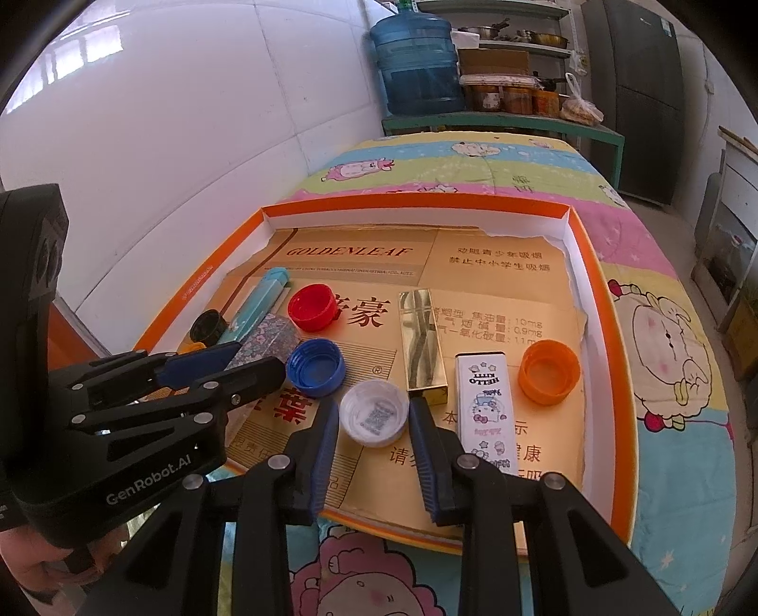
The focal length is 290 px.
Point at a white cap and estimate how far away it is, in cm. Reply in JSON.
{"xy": [374, 407], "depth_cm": 12.4}
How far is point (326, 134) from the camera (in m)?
0.507
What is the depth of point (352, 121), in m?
0.596
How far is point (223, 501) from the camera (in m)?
0.063
